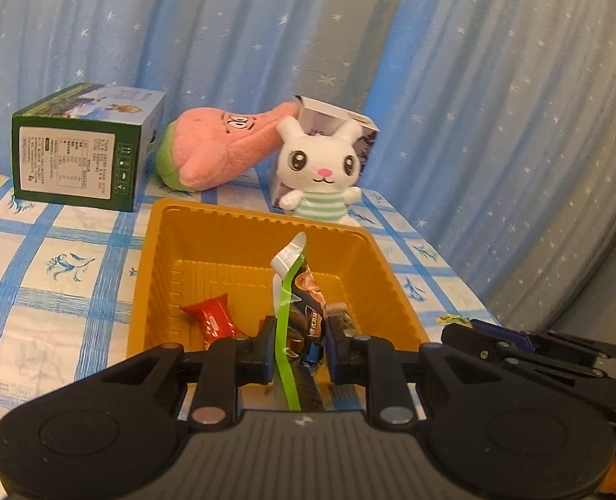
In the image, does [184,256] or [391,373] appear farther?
[184,256]

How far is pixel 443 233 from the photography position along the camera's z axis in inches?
33.82

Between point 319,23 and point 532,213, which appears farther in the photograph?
point 532,213

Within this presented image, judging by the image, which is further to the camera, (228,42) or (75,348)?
(228,42)

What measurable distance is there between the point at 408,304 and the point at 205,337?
21.4 cm

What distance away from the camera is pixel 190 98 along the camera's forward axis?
2.135ft

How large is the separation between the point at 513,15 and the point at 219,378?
0.95 m

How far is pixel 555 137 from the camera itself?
0.74 metres

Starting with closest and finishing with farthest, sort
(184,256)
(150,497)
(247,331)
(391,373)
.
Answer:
(150,497) < (391,373) < (247,331) < (184,256)

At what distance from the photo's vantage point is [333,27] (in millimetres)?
536

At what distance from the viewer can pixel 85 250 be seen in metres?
0.31

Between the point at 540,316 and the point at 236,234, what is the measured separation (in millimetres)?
1292

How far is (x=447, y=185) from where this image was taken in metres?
0.80

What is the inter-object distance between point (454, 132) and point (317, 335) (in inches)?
29.50

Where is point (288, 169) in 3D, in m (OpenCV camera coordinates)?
(-0.029, -0.116, 0.452)

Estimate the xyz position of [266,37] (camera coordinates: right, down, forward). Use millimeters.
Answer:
(-93, -485, 613)

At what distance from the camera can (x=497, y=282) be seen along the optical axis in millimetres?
1063

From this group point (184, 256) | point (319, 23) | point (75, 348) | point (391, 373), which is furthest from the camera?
point (319, 23)

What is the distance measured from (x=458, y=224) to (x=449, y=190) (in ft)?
0.33

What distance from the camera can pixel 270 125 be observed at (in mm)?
479

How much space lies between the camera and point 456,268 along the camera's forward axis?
995 mm

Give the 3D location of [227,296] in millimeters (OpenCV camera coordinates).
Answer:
(-81, 47, 312)

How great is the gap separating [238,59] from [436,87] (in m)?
0.47
